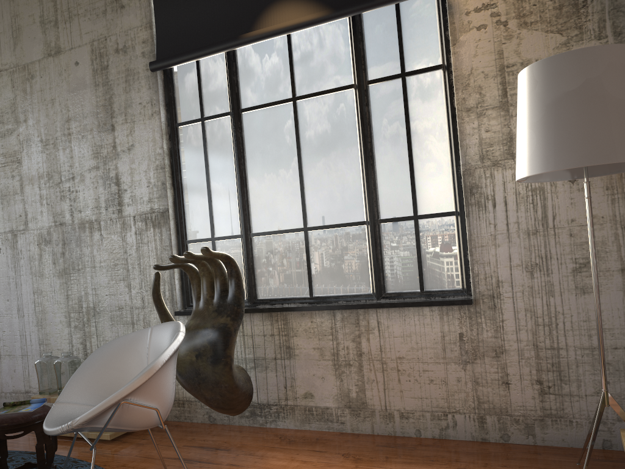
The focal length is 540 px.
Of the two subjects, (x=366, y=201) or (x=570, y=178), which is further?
(x=366, y=201)

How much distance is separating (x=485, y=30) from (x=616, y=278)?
1.80m

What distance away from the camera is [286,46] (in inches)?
170

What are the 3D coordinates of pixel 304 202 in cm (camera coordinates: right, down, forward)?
(-7, -39, 429)

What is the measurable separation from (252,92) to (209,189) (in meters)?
0.90

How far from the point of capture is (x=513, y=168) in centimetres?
354

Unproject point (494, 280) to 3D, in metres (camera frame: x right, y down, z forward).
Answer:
(1.22, 0.19, 3.61)

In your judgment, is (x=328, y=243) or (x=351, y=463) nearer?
(x=351, y=463)

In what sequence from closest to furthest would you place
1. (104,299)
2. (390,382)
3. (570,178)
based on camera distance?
(570,178), (390,382), (104,299)

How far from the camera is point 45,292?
541cm

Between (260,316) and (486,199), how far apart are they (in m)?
1.96

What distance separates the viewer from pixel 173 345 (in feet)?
9.54

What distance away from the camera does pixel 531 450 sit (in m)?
3.46

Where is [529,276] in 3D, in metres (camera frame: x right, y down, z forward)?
(1.41, 0.16, 3.52)

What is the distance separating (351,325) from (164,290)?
177 cm

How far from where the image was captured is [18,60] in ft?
17.9

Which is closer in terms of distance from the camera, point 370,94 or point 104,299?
point 370,94

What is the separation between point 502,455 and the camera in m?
3.41

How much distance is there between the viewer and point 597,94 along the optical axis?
2.54 metres

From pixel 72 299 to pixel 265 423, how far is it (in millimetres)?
2334

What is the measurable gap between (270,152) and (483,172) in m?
1.71

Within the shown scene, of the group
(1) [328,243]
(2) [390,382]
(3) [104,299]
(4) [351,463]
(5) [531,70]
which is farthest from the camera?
(3) [104,299]

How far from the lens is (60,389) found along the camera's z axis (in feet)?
15.1
